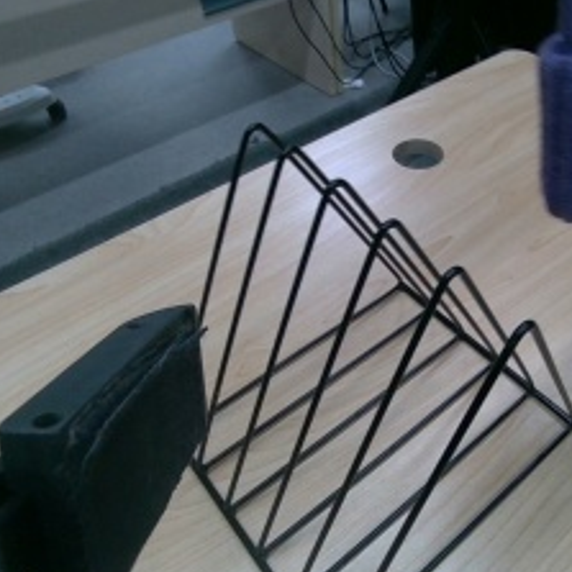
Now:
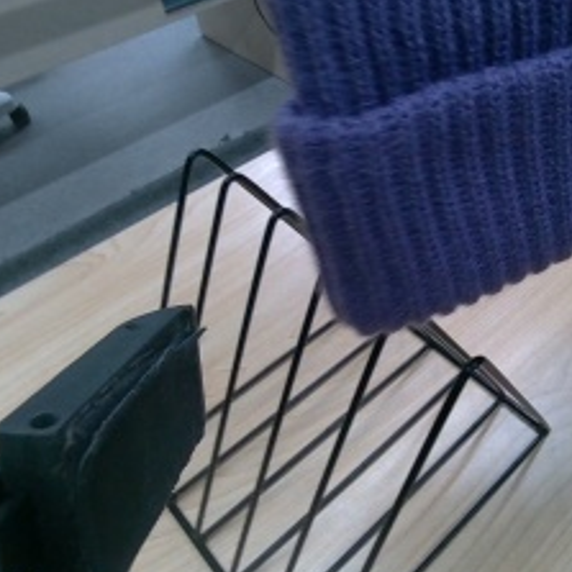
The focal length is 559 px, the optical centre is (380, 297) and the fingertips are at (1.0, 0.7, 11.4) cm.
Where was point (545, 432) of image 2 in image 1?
out of view
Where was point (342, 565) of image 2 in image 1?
[369, 542]
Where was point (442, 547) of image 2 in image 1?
[468, 532]
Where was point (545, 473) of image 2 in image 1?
out of view
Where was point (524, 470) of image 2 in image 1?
[551, 462]
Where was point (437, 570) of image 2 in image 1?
[461, 554]
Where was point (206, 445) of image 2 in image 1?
[243, 417]
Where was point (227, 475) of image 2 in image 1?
[260, 449]
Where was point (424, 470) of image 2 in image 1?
[455, 454]
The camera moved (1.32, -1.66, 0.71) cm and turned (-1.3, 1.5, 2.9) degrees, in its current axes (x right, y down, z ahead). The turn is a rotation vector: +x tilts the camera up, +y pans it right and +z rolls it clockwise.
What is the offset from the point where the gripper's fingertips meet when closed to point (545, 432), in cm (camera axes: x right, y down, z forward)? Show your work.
Same point in image 1: out of view, so can't triangulate
Depth: about 33.9 cm
Right of the camera = (x - centre x) * depth / focal length = (545 - 380) * 33.9 / 559 = 10.0 cm
Down from the camera = (y - centre y) * depth / focal length = (432 - 297) * 33.9 / 559 = 8.2 cm
From the fingertips = (right, down, depth) - fingertips = (10.0, 8.2, 33.9) - (1.0, 0.7, 11.4) = (9.0, 7.5, 22.5) cm
If I closed now, would that point be between the fingertips? no
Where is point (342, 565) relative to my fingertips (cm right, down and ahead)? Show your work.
Same point in image 1: (369, 542)
Lens distortion: small
With the camera's turn undone = (369, 542) rotated by (1.3, -1.5, -2.9) degrees = (367, 528)
Parallax in y = 528 - 565 = -37 px
Pixels from centre = 528 - 297 = 231 px
Depth = (focal length * move down - pixels from centre * move ahead) / parallax = (559 * (-1.66) - 231 * 0.71) / (-37) = (-927.94 - 164.01) / (-37) = -1091.95 / (-37) = 29.5 cm
Right of the camera = (x - centre x) * depth / focal length = (342 - 380) * 29.5 / 559 = -2.0 cm
Down from the camera = (y - centre y) * depth / focal length = (565 - 297) * 29.5 / 559 = 14.1 cm
From the fingertips = (right, down, depth) - fingertips = (-2.0, 14.1, 29.5) - (1.0, 0.7, 11.4) = (-3.0, 13.4, 18.1) cm
If I closed now, would that point be between the fingertips? no
